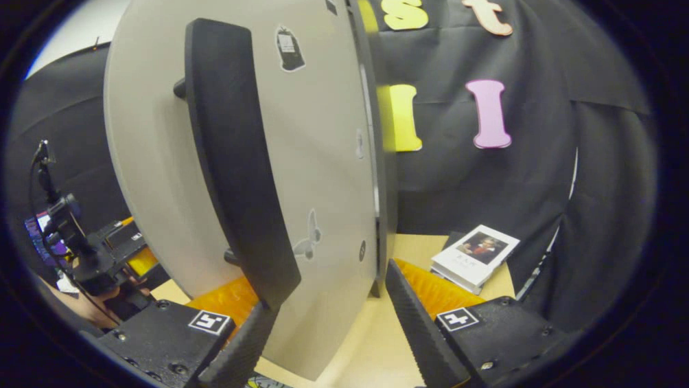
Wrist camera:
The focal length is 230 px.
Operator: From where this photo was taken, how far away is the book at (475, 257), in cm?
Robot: 46 cm, roughly.
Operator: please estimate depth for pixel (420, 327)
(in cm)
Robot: Pixel (420, 327) sits about 8 cm away.
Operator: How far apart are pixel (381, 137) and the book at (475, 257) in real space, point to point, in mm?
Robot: It's about 410 mm.
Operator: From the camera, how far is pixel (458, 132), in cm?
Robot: 68 cm, roughly.
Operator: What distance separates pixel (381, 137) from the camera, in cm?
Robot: Roughly 35 cm from the viewpoint.
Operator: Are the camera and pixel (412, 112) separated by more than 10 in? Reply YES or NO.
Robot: YES
